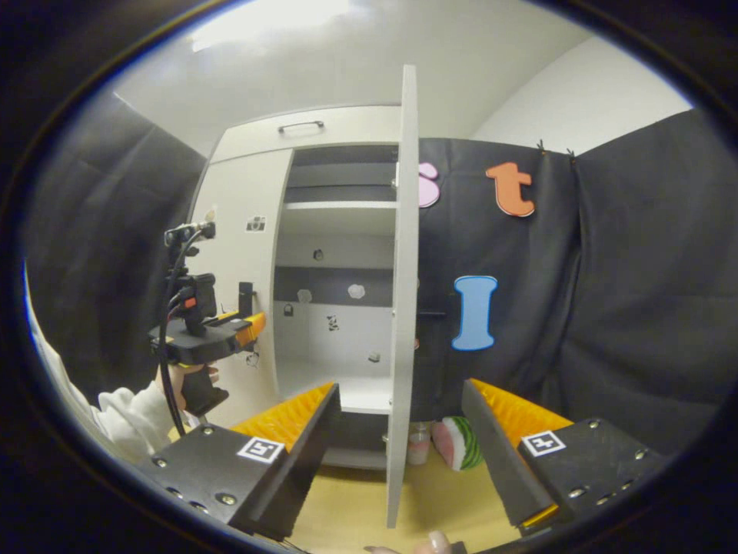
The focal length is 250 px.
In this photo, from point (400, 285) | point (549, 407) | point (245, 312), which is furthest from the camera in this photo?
point (549, 407)

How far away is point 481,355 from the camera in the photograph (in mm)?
832

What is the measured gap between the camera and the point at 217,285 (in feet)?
1.49

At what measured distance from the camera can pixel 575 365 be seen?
64.7cm

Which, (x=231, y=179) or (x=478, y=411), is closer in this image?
(x=478, y=411)

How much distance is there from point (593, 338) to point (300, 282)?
3.642ft

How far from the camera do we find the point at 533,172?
77.5 cm

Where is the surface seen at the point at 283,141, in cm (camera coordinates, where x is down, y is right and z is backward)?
(-36.1, -21.2, -47.4)

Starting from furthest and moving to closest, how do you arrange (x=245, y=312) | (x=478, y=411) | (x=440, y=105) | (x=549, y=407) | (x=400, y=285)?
1. (x=440, y=105)
2. (x=549, y=407)
3. (x=245, y=312)
4. (x=400, y=285)
5. (x=478, y=411)

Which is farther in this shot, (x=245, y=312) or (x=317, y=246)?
(x=317, y=246)

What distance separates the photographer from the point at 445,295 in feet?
2.86

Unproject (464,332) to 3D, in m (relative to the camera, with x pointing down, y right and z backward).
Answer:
(0.235, 0.355, -0.848)

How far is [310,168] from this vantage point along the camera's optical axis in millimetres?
602

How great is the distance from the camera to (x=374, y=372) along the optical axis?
71.5 cm

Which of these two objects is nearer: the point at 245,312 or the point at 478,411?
the point at 478,411

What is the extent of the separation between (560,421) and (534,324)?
2.870 ft

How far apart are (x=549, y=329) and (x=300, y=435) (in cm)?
99.1

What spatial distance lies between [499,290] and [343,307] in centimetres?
57.1

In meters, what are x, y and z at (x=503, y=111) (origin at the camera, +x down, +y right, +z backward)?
(-1.752, 1.160, -1.515)

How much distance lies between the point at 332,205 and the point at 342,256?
394mm

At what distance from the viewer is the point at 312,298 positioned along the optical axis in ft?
2.75

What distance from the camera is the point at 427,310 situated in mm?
891

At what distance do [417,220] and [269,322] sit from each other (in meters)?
0.38
